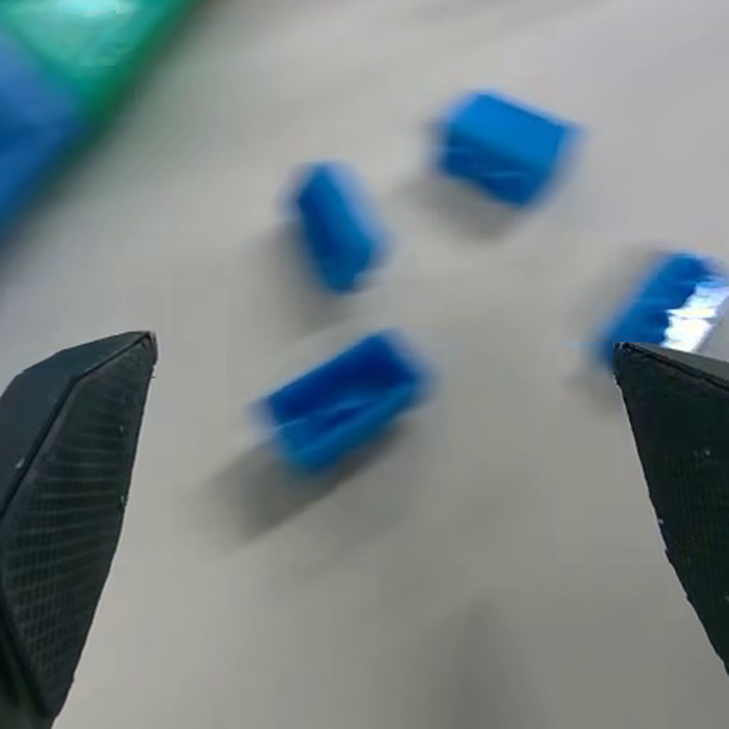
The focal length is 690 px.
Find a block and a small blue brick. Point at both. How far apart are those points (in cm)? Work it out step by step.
Block: at (342, 228), depth ≈ 16.9 cm
Small blue brick: at (500, 145), depth ≈ 18.0 cm
Gap across the image ≈ 4.8 cm
Depth gap = 18.0 - 16.9 = 1.1 cm
Straight-line distance = sqrt(gap across the image^2 + depth gap^2) = sqrt(4.8^2 + 1.1^2) = 4.9 cm
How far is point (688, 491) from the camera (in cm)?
8.1
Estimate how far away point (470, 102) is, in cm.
19.1
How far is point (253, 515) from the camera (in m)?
0.134
